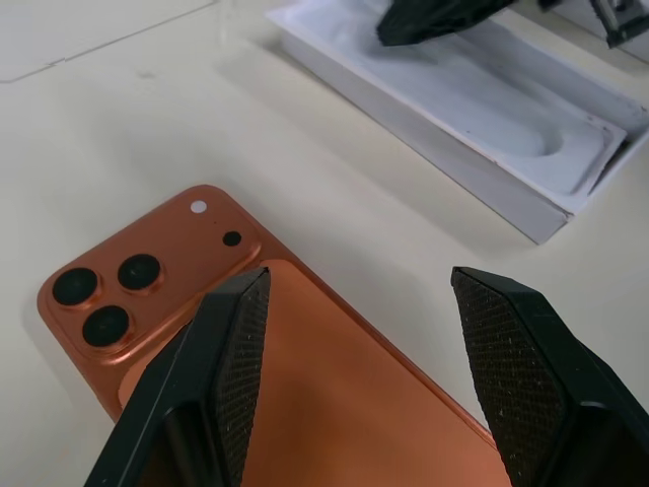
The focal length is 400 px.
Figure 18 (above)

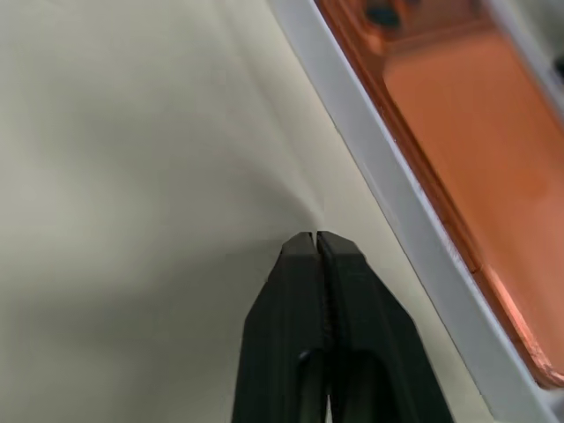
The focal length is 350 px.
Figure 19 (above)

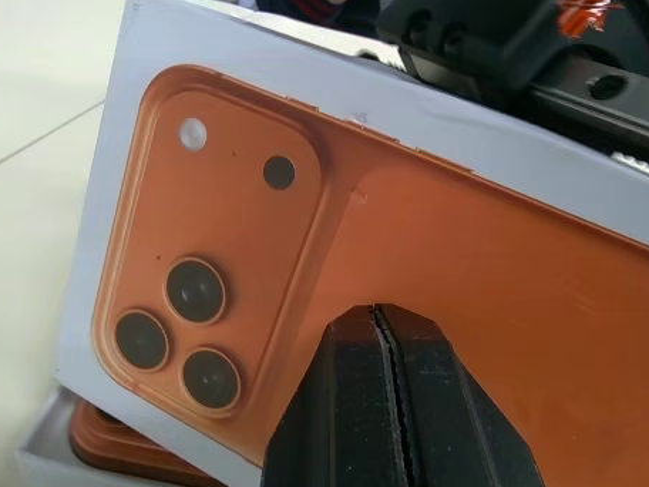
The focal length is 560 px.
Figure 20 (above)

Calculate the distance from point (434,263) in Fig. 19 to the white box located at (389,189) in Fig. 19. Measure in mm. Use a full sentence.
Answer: The distance separating point (434,263) in Fig. 19 and the white box located at (389,189) in Fig. 19 is roughly 27 millimeters.
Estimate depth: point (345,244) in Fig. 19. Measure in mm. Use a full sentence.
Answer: In camera coordinates, point (345,244) in Fig. 19 has a depth of 85 millimeters.
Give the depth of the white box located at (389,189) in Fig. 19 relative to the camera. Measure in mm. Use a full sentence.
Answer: The depth at the white box located at (389,189) in Fig. 19 is 114 millimeters.
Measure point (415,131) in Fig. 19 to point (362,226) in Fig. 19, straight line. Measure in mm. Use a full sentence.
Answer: Point (415,131) in Fig. 19 and point (362,226) in Fig. 19 sit about 34 millimeters from each other.
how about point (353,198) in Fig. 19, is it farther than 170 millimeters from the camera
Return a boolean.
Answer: False
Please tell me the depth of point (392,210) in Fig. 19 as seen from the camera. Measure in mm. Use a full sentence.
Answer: The distance between the lens and point (392,210) in Fig. 19 is 116 millimeters.
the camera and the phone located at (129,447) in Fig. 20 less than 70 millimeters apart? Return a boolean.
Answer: False
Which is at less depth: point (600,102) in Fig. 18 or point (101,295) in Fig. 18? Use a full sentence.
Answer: Of the two, point (600,102) in Fig. 18 and point (101,295) in Fig. 18, the one nearest the camera is point (101,295) in Fig. 18.
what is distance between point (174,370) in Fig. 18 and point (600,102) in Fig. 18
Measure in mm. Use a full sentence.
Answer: The distance from point (174,370) in Fig. 18 to point (600,102) in Fig. 18 is 256 millimeters.
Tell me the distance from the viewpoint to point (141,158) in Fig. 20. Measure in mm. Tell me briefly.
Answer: Point (141,158) in Fig. 20 sits 119 millimeters from the camera.
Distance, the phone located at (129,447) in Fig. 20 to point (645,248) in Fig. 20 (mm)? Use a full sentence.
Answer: Measured in 3D, the distance from the phone located at (129,447) in Fig. 20 to point (645,248) in Fig. 20 is 125 millimeters.
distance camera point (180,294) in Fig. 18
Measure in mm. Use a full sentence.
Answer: Along the camera's viewing axis, point (180,294) in Fig. 18 is 146 millimeters out.
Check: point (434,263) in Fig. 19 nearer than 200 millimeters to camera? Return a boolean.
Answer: True
